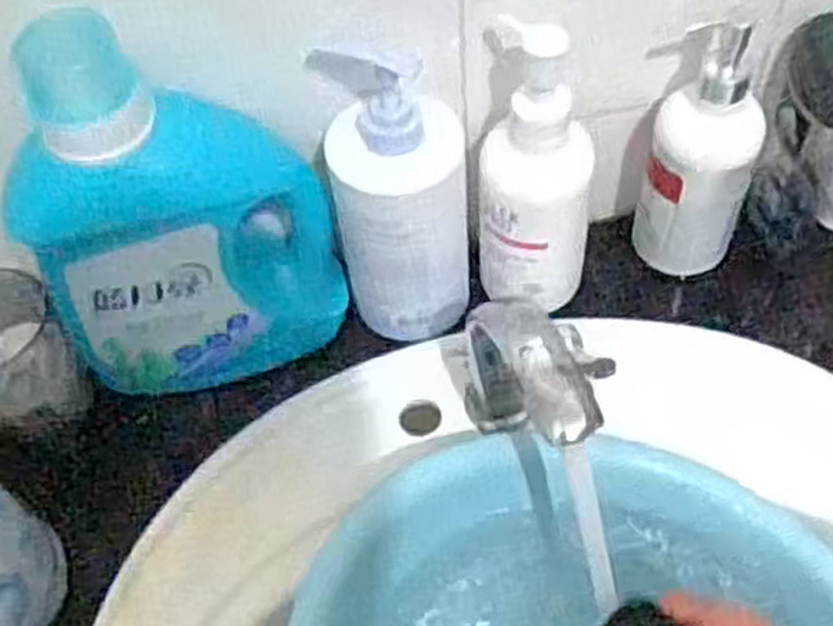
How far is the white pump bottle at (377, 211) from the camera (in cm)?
59.6
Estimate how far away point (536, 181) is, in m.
0.560
